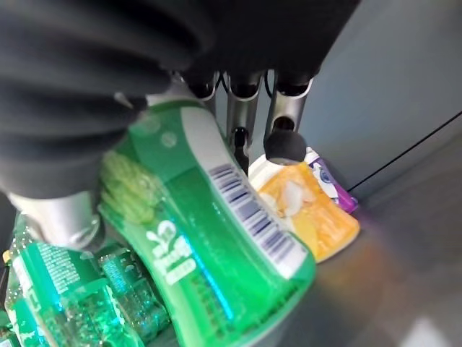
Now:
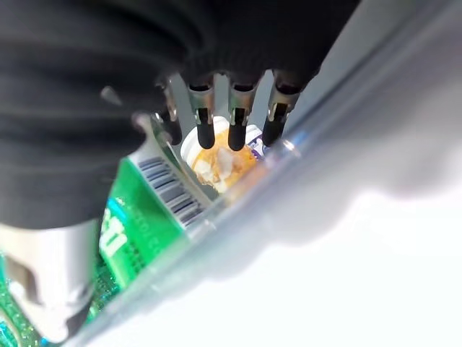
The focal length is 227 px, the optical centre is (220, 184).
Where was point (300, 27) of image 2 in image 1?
on the gripper
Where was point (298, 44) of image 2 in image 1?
on the gripper
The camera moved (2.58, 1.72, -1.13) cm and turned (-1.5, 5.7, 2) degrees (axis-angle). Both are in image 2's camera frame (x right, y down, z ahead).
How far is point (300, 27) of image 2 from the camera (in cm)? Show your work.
In image 1: it moves with the camera, so can't triangulate
Depth ~ 5.8 cm
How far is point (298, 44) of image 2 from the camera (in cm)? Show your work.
In image 1: it moves with the camera, so can't triangulate
Depth ~ 6.3 cm
